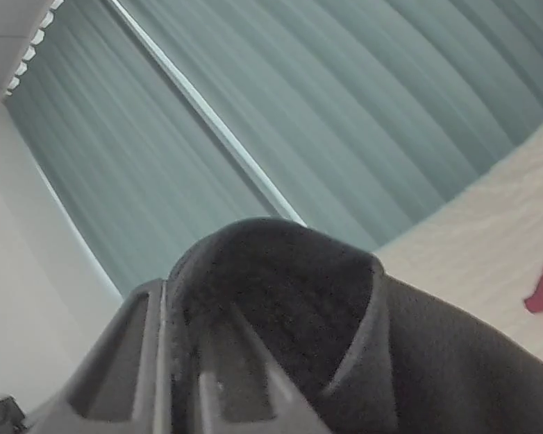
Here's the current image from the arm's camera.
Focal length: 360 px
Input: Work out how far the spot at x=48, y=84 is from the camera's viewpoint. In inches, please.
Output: The camera is 89.4 in from the spot at x=48, y=84.
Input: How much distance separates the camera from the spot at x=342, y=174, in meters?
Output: Roughly 1.857 m.
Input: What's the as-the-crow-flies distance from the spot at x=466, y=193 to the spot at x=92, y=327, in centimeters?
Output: Around 239.8 cm.
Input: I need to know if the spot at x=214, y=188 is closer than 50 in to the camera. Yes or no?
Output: no
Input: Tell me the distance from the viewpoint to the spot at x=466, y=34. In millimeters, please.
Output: The depth is 1441 mm.
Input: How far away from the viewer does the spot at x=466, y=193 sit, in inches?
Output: Looks like 54.1 in.
